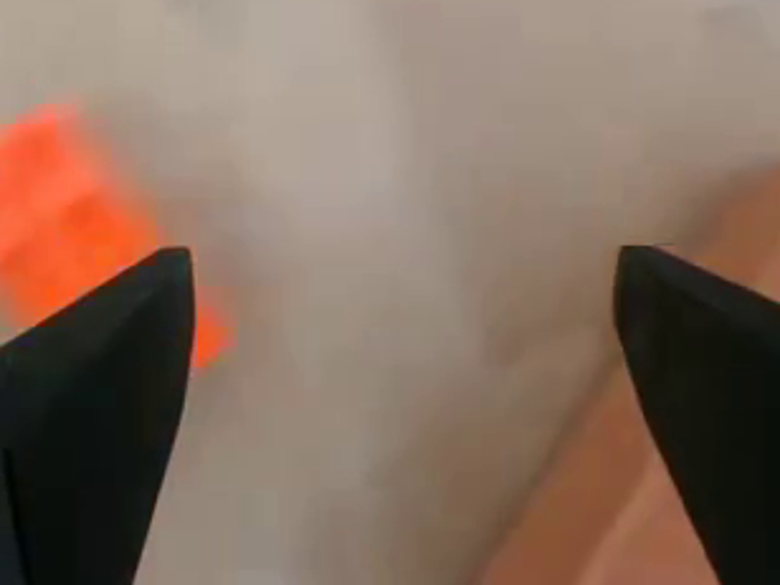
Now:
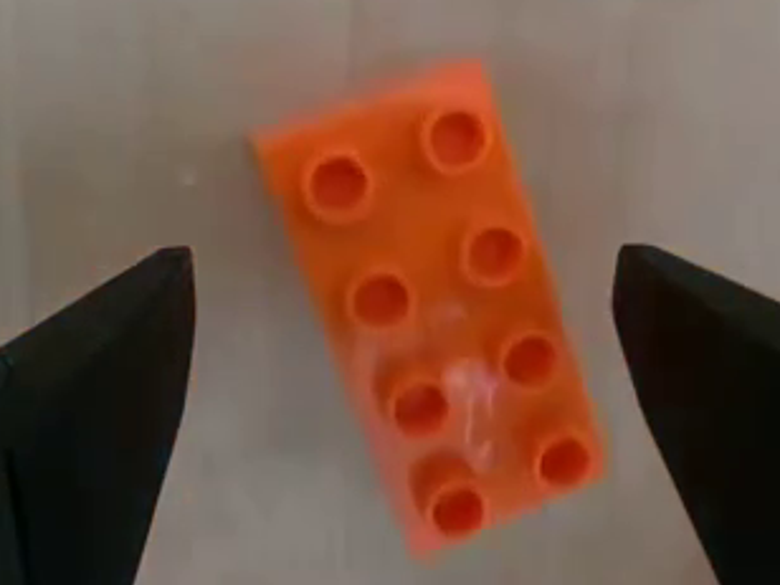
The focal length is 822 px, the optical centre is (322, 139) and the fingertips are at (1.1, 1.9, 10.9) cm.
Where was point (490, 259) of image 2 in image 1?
[85, 215]
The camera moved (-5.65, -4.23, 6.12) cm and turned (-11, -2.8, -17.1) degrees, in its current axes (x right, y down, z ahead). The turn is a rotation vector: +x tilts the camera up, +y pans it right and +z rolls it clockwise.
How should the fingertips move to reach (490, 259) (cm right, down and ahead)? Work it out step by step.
In image 1: (85, 215)
Lens distortion: small
Without the rotation = (85, 215) rotated by (11, 2.8, 17.1) degrees = (137, -8)
Shift in x = 137 - 490 = -353 px
Pixels from centre = 137 - 322 = -185 px
Depth = (focal length * move right - pixels from centre * move ahead) / shift = (822 * (-5.65) - (-185) * 6.12) / (-353) = (-4644.3 - (-1132.2)) / (-353) = -3512.1 / (-353) = 9.9 cm
Right of the camera = (x - centre x) * depth / focal length = (490 - 322) * 9.9 / 822 = 2.0 cm
Down from the camera = (y - centre y) * depth / focal length = (259 - 139) * 9.9 / 822 = 1.4 cm
From the fingertips = (right, down, depth) - fingertips = (2.0, 1.4, 9.9) - (1.1, 1.9, 10.9) = (0.9, -0.5, -1.0) cm
Would closing now pinch that exact spot? yes
